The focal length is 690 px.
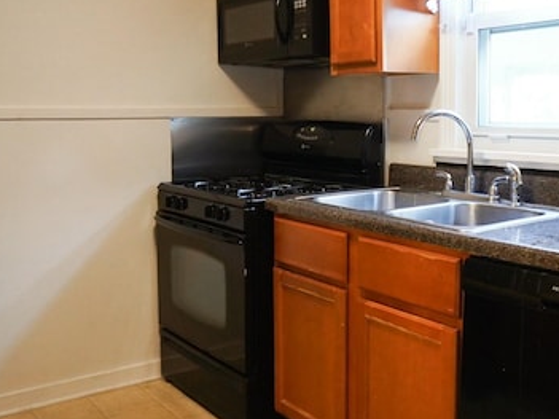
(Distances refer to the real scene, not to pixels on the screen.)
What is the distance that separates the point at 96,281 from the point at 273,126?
1087mm

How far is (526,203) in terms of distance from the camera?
7.74 feet

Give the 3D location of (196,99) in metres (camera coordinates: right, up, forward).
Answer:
(-0.39, 0.52, 3.29)

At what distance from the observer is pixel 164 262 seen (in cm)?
318

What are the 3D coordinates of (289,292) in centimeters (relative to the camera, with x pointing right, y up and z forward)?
(4, -30, 251)

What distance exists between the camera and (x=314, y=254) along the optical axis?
2.35 metres

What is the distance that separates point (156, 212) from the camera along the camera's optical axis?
3.23m

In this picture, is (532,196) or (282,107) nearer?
(532,196)

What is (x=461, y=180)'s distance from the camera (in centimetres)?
263

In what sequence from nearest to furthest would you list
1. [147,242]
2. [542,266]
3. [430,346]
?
[542,266]
[430,346]
[147,242]

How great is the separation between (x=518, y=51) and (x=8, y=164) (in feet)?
6.72

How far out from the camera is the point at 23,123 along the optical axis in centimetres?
287

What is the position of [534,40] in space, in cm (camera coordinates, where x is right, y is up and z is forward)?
(92, 61, 245)

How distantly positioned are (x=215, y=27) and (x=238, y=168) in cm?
68

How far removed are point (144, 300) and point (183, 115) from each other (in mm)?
874

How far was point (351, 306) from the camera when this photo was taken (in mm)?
2221

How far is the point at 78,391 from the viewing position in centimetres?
311

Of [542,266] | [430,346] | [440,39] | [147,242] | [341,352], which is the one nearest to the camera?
[542,266]

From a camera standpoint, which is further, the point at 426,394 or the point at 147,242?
the point at 147,242

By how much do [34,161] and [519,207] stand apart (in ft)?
6.34

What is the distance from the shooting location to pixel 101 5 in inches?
118

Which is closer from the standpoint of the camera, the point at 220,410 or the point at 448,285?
the point at 448,285

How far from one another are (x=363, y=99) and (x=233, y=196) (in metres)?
0.82
